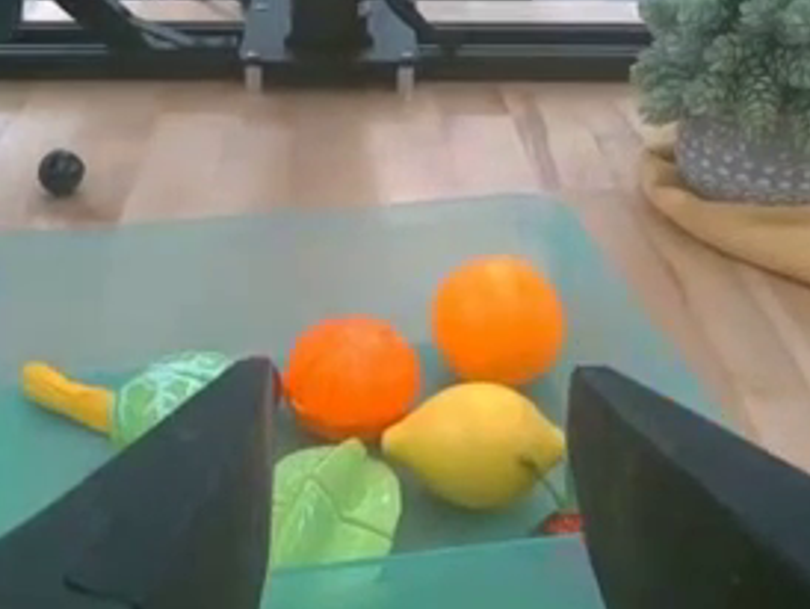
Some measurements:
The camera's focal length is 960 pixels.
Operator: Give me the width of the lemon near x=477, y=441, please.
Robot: Just about 0.045 m.
